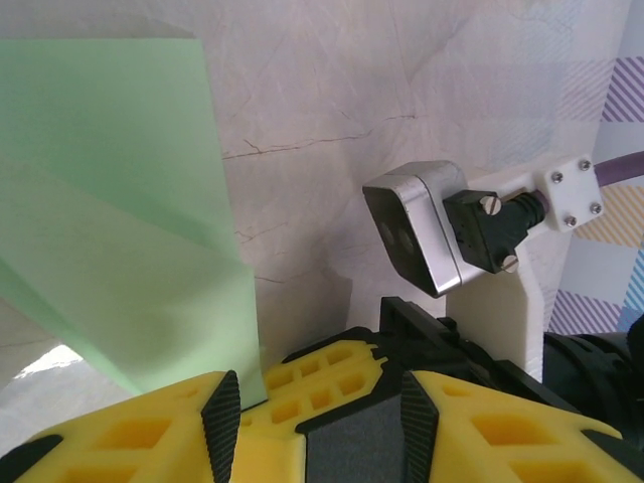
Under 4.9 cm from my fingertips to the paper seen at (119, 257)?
no
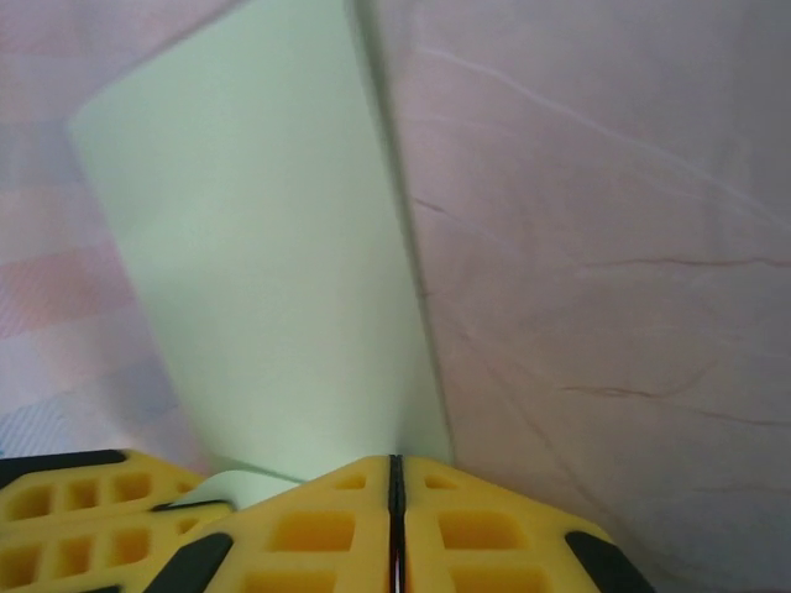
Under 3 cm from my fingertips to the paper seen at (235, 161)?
no
